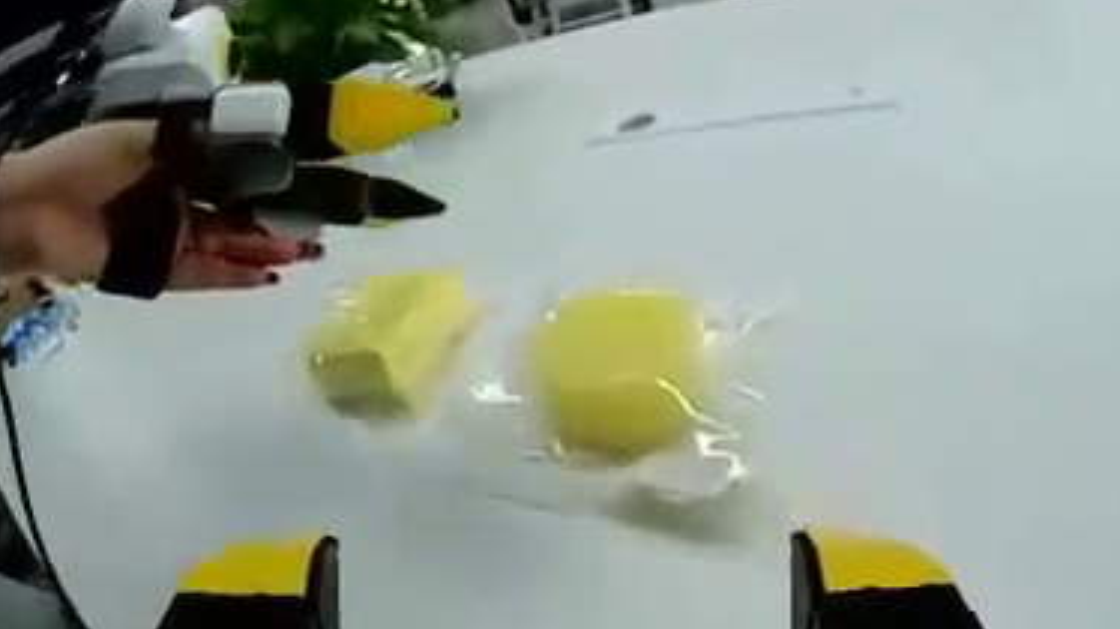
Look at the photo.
- Would the claim 'the potted plant sits to the left of the rounder block at (621, 372) from the camera's view' be a mistake? Return JSON.
- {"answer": "no"}
- Numbering them 1 and 2 from the left in this photo, which gets number 1, the potted plant or the rounder block at (621, 372)? Return JSON.
- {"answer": "the potted plant"}
- Sorting items by how far they are from the camera, closest first, does the potted plant come after the rounder block at (621, 372)? Return JSON.
- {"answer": "yes"}
